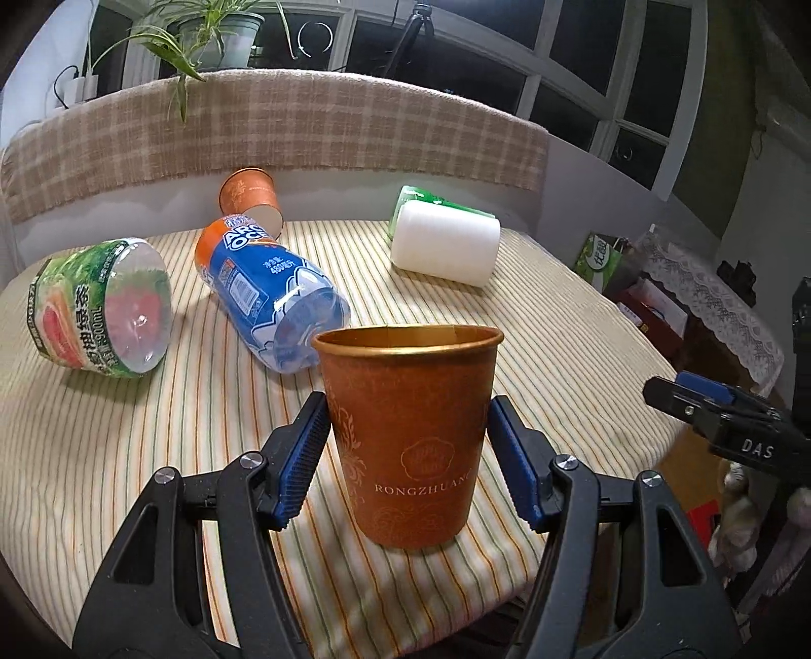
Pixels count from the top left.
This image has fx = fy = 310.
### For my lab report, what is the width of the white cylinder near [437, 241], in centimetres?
about 6.8 centimetres

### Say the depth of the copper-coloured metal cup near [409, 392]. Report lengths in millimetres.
about 87 millimetres

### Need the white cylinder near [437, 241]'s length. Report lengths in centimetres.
about 9.6 centimetres

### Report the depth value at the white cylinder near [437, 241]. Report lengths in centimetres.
about 27.8 centimetres

